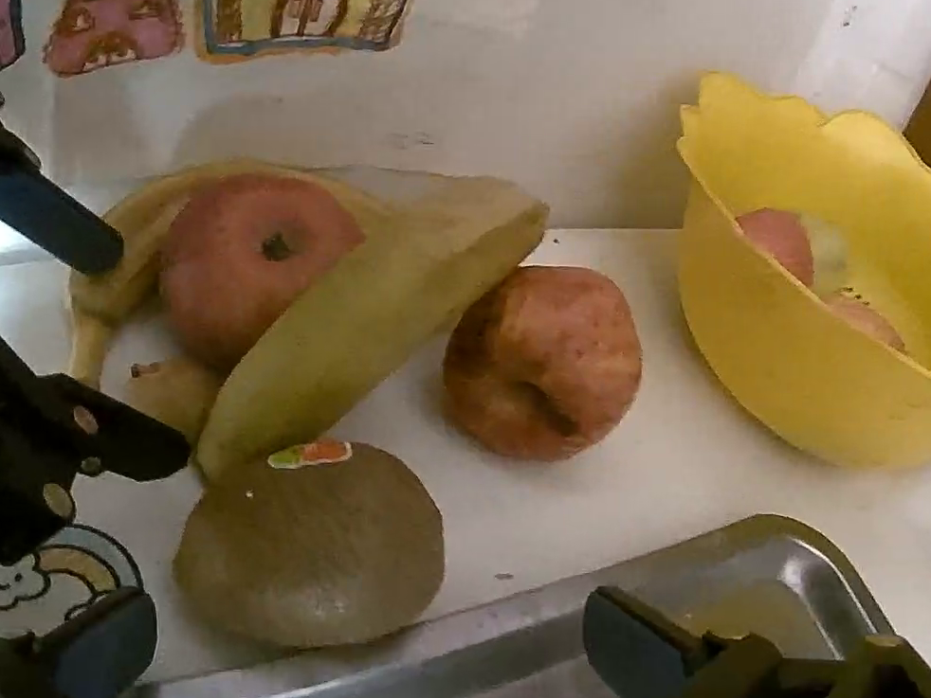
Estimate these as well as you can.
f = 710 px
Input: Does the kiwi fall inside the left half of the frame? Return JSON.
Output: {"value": "yes"}
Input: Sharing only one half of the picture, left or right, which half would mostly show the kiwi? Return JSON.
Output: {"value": "left"}
